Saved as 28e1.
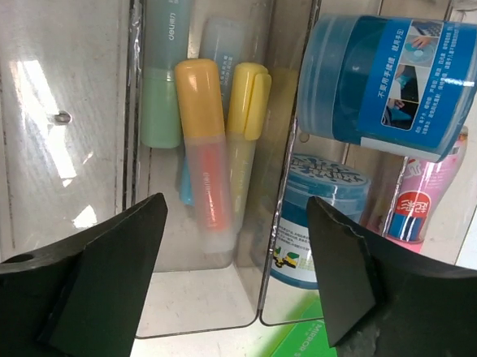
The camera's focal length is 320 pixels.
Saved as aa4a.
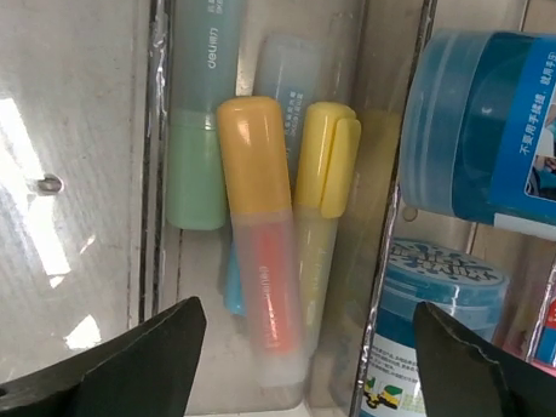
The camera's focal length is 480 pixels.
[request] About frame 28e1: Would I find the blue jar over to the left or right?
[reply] right
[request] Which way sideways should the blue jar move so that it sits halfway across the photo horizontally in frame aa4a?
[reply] left
